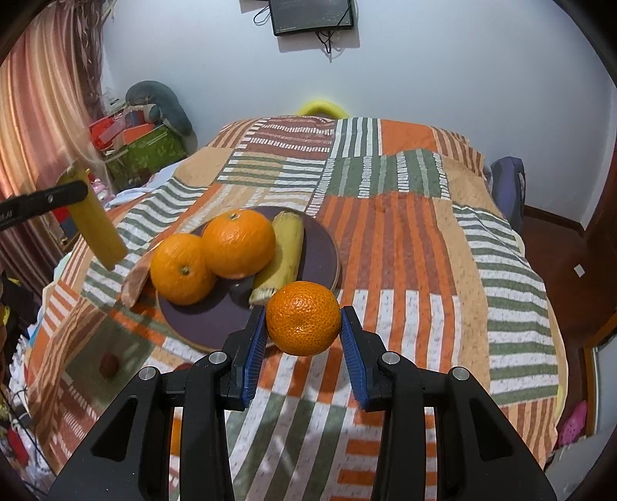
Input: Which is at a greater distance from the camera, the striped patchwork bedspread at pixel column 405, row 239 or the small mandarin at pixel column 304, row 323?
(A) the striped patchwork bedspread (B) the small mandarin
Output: (A) the striped patchwork bedspread
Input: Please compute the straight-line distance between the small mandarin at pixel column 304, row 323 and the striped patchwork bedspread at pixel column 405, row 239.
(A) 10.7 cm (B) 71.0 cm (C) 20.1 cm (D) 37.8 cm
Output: (C) 20.1 cm
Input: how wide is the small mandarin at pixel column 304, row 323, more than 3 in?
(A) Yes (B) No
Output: (B) No
